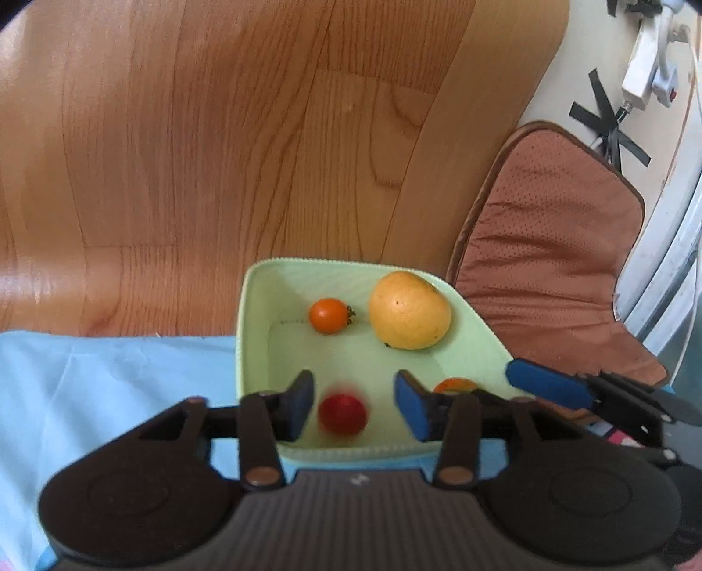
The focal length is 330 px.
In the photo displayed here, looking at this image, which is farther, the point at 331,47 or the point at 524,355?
the point at 524,355

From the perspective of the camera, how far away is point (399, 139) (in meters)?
0.220

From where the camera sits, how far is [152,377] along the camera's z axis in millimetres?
181

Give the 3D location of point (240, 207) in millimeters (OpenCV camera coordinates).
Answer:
(-88, -70, 224)

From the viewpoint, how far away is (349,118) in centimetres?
19.9

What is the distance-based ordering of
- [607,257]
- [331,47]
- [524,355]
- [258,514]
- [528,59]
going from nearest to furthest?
[258,514] → [331,47] → [528,59] → [524,355] → [607,257]

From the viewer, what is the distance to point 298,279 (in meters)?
0.258

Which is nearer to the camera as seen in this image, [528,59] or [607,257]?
[528,59]

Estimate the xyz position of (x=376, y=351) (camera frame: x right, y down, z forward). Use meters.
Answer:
(0.014, 0.039, 0.255)

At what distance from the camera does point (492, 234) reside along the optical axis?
0.287 m

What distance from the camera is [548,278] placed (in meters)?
0.344

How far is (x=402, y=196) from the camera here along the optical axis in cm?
25.8

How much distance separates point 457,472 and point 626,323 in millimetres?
647

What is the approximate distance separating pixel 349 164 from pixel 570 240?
0.266 metres

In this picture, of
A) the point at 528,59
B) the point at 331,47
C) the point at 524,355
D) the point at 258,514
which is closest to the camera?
the point at 258,514

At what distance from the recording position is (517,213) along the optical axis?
279 mm

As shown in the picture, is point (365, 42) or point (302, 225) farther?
point (302, 225)

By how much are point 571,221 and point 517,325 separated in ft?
0.438

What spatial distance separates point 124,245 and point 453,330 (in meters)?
0.276

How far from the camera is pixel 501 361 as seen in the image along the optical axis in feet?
0.683

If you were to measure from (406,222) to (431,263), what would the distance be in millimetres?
55

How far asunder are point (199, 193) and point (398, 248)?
0.175 metres

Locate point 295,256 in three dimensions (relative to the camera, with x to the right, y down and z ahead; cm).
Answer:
(-5.3, -3.8, 26.8)
